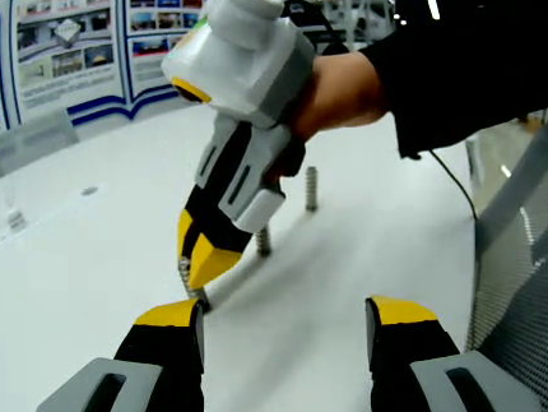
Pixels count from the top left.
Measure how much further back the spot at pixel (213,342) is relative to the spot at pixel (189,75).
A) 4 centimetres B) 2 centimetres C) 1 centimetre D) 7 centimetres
D
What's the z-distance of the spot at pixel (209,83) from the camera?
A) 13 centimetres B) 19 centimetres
A
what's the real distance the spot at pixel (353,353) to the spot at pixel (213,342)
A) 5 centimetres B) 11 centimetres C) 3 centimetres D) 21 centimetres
B
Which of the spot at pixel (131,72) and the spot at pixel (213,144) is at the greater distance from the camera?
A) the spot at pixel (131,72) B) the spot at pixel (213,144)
A
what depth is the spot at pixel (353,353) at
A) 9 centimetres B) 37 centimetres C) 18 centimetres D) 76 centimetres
C
